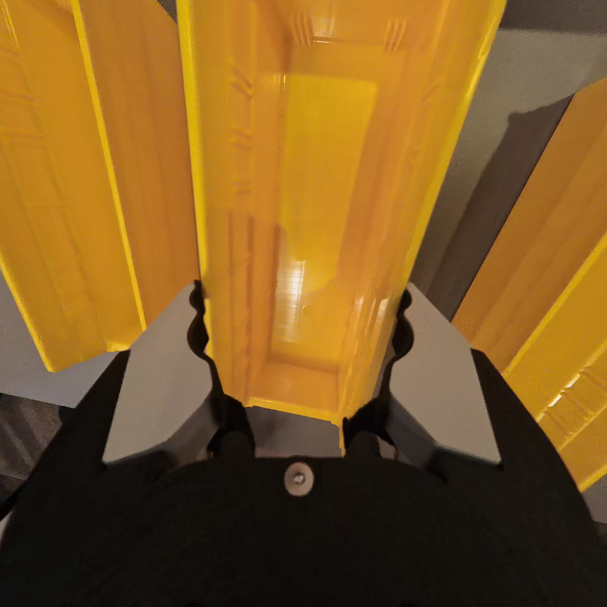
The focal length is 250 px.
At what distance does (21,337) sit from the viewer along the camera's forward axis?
0.363 m

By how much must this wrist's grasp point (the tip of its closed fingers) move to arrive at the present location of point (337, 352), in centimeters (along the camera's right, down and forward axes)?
(3.5, 6.6, 10.9)

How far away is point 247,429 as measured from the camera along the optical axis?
0.279m

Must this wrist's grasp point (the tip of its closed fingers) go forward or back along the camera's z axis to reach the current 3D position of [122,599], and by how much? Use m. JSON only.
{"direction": "back", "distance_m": 0.115}

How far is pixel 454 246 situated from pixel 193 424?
0.244 m

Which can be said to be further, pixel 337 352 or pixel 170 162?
pixel 337 352

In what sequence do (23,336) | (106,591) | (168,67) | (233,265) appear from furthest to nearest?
(23,336) > (168,67) > (233,265) > (106,591)

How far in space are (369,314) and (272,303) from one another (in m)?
0.108

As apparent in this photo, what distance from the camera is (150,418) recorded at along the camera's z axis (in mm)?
64

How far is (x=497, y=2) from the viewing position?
82 millimetres

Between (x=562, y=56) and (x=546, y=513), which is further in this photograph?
(x=562, y=56)

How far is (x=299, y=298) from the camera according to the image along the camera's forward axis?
245 millimetres

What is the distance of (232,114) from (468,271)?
22.6 cm

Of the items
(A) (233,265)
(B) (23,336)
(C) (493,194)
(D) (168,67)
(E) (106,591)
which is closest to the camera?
(E) (106,591)

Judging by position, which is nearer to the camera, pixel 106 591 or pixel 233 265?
pixel 106 591

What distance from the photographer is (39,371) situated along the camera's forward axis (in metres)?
0.390

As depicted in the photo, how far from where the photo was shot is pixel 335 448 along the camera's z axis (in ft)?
1.216

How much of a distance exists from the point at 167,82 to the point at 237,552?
0.256m

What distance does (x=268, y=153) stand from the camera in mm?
174

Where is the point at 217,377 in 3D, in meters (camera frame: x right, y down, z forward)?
(-0.025, 0.022, 0.075)

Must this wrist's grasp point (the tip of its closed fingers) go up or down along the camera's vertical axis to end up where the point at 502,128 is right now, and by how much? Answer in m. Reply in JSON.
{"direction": "up", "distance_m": 0.113}

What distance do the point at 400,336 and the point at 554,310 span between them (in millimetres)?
103

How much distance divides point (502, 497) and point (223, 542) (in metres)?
0.053

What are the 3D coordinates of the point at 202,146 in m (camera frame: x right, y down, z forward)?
(-0.044, -0.068, 0.111)

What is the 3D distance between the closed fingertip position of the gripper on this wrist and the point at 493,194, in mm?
179

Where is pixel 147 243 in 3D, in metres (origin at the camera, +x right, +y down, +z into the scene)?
(-0.109, -0.042, 0.178)

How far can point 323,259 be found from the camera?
8.88 inches
